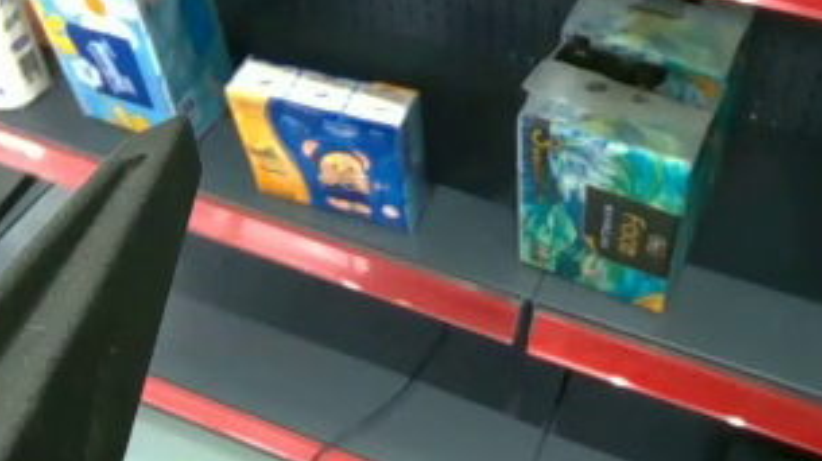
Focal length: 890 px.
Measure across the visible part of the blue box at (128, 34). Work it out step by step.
Actual size: about 15.0 cm
Edges: (57, 55), (215, 9)
Size in the image = sqrt((215 - 57)^2 + (55 - 9)^2) = 165 px
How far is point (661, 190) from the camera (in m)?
0.62
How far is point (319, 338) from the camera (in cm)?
108.2
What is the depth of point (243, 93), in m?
0.71
